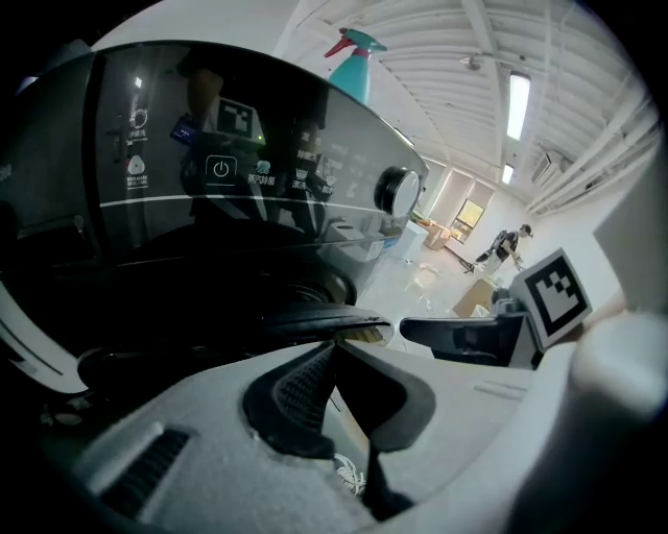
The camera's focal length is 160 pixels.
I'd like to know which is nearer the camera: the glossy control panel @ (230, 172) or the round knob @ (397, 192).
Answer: the glossy control panel
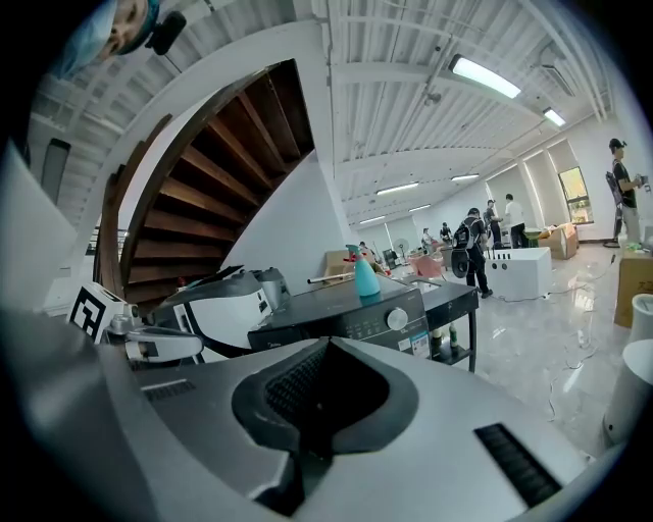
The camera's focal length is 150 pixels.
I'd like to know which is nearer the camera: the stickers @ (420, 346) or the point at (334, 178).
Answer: the stickers @ (420, 346)
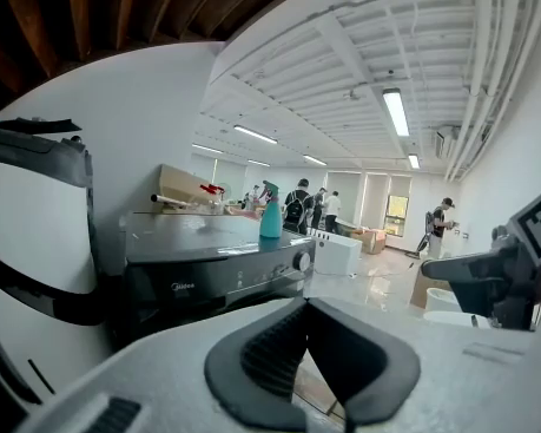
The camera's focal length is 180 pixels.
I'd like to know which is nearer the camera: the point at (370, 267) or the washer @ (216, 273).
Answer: the washer @ (216, 273)
